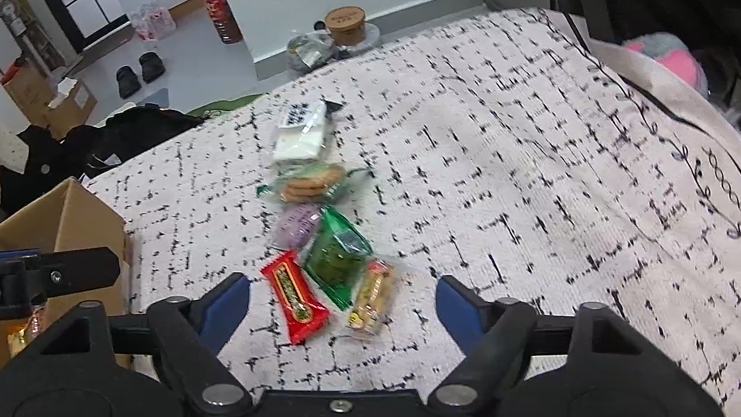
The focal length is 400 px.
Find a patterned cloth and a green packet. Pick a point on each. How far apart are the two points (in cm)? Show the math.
Patterned cloth: pixel (530, 178), depth ~ 25.9 cm
Green packet: pixel (337, 255), depth ~ 26.0 cm
Gap in the image plane ~ 14.5 cm
Depth gap = 26.0 - 25.9 = 0.1 cm
Total distance = sqrt(gap in the image plane**2 + depth gap**2) = sqrt(14.5**2 + 0.1**2) = 14.5 cm
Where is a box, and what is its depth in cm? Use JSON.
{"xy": [70, 113], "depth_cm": 159.3}
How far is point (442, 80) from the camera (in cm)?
35.2
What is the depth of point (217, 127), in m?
0.45
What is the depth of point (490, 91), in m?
0.35
